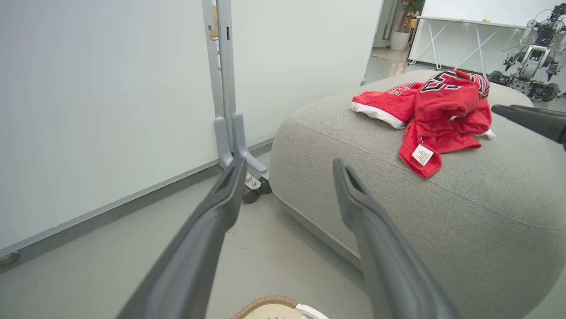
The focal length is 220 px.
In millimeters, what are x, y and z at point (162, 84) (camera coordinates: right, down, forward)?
(-327, -227, 573)

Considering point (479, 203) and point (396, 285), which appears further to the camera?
point (479, 203)

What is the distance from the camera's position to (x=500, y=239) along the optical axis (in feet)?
0.975

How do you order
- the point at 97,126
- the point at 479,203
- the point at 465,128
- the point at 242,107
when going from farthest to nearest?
the point at 242,107
the point at 97,126
the point at 465,128
the point at 479,203

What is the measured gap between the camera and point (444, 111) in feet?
1.187

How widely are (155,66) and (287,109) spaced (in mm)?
545

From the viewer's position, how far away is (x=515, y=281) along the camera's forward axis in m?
0.294

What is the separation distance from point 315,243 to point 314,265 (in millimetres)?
72

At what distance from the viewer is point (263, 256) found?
59.1 cm

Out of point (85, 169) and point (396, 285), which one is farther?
point (85, 169)

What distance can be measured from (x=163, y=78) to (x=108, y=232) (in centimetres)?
47.1

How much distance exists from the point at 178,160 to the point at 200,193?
5.66 inches

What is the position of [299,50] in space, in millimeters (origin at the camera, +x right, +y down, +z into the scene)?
(63, -478, 866)

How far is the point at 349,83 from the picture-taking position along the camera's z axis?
1.254 meters

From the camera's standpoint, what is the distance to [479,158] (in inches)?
14.21

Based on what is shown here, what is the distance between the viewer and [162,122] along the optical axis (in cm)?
61.5

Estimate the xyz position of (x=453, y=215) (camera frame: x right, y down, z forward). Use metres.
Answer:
(0.263, 0.073, 0.328)

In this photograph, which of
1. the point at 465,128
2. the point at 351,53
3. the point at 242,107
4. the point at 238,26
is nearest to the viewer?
the point at 465,128

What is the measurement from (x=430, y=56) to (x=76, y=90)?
15.523ft

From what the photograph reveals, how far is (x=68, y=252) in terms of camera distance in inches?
21.60

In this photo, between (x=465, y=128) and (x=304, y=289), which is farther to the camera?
(x=304, y=289)

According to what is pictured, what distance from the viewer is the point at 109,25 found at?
44.6 centimetres

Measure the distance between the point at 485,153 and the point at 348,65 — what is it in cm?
95.4
